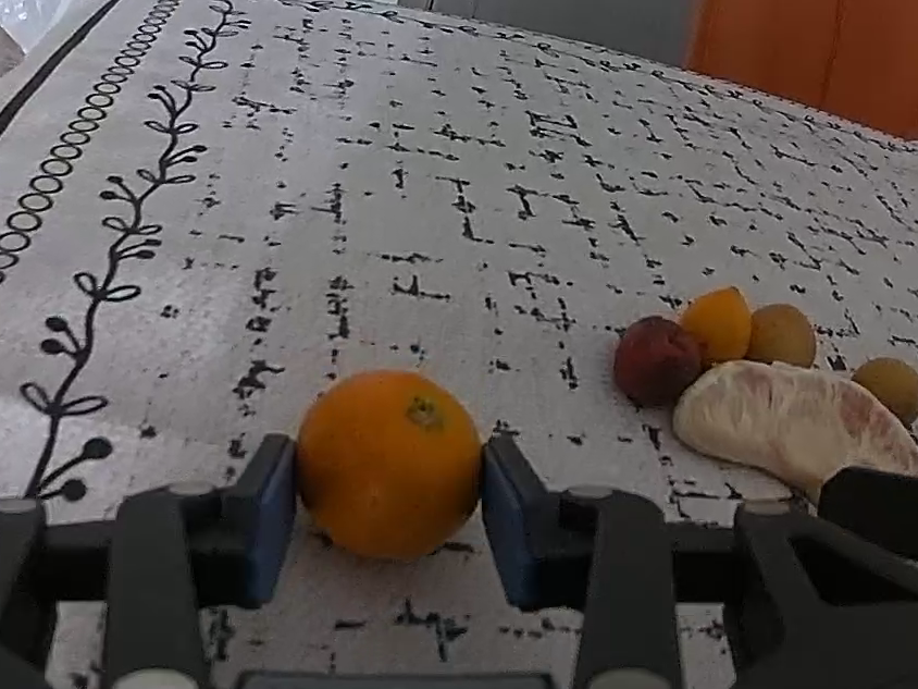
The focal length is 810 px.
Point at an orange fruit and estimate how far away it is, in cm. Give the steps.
Location: (386, 442)
Opposite edges: (388, 371), (388, 558)
Span in the image = 558 - 371 = 187 px
True span ≈ 3.5 cm
Depth = focal length * true span / span in the image = 810 * 3.5 / 187 = 15.2 cm
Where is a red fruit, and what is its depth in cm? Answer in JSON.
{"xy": [658, 359], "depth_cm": 21.7}
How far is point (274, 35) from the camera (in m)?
0.395
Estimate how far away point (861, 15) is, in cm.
77.3
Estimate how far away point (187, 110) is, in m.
0.308
